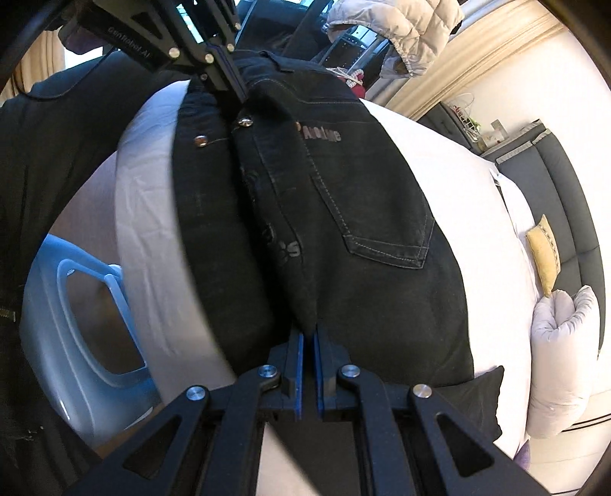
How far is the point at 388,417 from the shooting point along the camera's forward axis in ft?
0.169

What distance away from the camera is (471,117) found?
1.444 meters

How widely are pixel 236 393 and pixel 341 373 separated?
36mm

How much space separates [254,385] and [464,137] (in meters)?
2.088

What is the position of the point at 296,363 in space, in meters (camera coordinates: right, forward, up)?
(-0.003, 0.082, -0.037)

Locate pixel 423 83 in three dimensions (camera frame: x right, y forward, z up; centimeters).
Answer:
(90.5, 120.7, 138.2)

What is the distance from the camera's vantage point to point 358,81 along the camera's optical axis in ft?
3.241

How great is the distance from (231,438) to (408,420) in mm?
53

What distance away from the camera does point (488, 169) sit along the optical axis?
3.309 feet

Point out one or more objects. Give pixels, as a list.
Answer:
- pale blue plastic stool [76, 316]
- jeans [343, 213]

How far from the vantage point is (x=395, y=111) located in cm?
152.0

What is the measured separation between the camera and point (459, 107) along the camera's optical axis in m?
1.427

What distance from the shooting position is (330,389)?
69 mm

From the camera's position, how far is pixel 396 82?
1.211 metres

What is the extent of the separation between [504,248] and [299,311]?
3.235ft
